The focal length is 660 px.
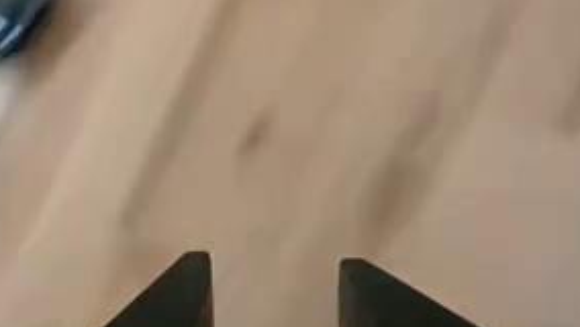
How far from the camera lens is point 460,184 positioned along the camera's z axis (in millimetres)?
283

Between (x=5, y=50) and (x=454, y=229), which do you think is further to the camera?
(x=5, y=50)

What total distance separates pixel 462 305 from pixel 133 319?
8.48 inches

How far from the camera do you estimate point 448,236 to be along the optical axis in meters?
0.279

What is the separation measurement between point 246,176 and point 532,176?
121mm

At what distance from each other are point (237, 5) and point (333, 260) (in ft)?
0.444

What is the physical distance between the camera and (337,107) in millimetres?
304

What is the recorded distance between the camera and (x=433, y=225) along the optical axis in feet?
0.923

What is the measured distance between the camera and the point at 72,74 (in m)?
0.346

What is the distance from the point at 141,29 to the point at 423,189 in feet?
0.542

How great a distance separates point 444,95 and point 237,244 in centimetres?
11.2

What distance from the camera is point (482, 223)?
0.277 meters

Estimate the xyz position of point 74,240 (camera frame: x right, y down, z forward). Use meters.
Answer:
(-0.108, 0.038, 0.322)

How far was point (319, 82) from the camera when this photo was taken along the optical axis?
30.9 centimetres

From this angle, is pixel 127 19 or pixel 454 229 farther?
pixel 127 19

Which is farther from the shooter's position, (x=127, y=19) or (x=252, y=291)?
(x=127, y=19)

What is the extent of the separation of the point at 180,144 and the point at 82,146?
0.055 metres

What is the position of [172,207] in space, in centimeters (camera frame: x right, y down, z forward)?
(-5.7, 2.1, 31.3)

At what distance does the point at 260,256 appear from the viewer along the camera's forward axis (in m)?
0.297

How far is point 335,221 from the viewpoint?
29.2 cm

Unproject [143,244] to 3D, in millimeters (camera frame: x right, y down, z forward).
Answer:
(-71, 39, 312)
